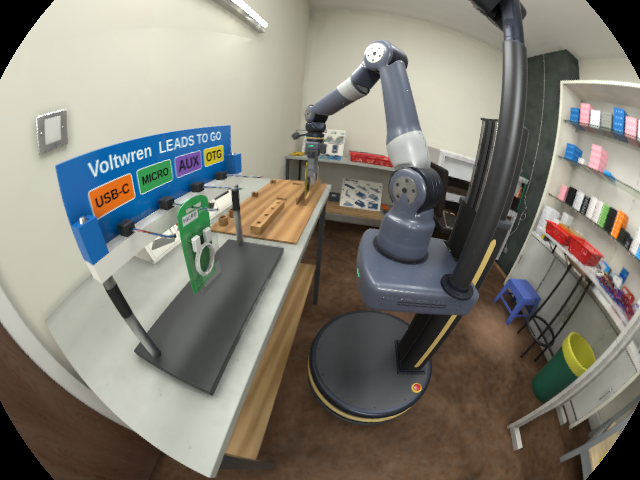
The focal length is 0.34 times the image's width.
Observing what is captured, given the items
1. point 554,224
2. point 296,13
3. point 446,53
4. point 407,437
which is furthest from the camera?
point 446,53

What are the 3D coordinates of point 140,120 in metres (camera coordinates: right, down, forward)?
(-0.532, -0.354, 0.412)

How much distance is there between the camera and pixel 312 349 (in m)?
0.868

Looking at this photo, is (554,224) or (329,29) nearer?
(554,224)

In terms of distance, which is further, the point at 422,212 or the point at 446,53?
the point at 446,53

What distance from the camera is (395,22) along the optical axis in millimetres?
1358

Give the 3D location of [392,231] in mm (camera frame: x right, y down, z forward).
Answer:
(174, -20, 498)

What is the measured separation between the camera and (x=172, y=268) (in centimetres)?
41.0

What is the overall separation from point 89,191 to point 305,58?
250.8cm

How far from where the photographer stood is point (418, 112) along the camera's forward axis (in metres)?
1.857

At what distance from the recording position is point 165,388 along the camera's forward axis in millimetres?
191

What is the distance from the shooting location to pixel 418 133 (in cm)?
42.0

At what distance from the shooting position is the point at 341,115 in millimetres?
2031

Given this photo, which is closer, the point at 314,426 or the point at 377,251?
the point at 377,251

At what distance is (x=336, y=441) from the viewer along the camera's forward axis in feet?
2.181

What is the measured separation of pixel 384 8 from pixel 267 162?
2.115 meters

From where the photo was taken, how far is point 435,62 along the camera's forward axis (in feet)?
4.976

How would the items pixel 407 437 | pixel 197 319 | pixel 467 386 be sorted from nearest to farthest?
pixel 197 319
pixel 407 437
pixel 467 386

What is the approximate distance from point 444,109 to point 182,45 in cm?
239.0

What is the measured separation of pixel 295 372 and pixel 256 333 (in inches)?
34.55

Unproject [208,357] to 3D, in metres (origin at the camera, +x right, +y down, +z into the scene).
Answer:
(-0.153, 0.161, 0.238)

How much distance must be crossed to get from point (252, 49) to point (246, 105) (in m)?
0.362

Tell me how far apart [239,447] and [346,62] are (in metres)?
2.878
